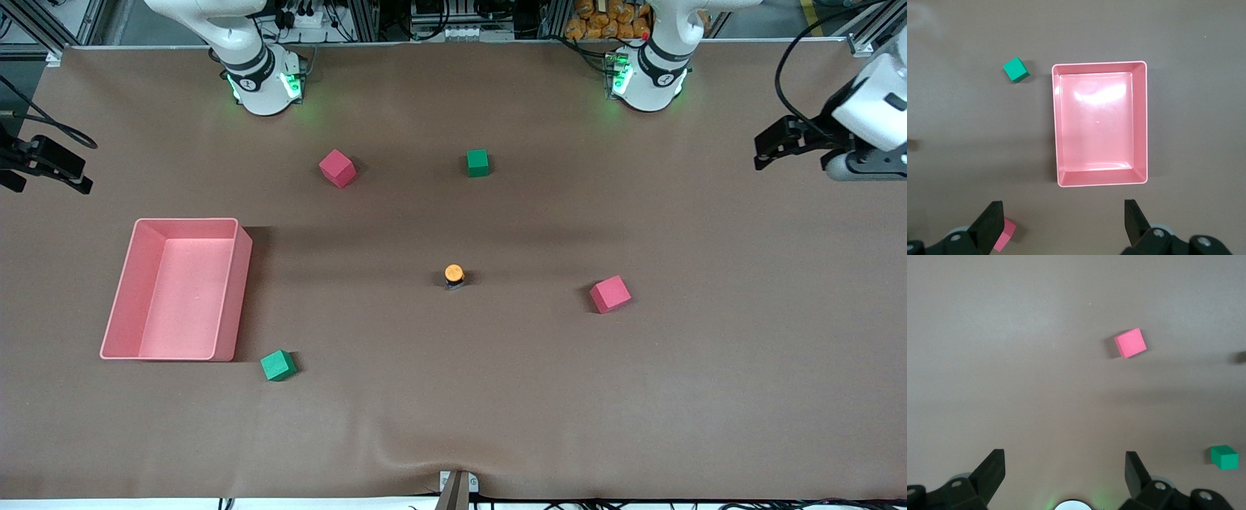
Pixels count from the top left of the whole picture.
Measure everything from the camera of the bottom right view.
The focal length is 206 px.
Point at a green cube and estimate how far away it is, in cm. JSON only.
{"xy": [1224, 457], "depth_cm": 59.5}
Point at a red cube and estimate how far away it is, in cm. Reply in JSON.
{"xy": [1130, 343], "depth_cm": 52.3}
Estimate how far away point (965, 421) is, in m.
0.652
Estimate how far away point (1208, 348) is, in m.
0.578
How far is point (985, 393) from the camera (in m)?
0.629
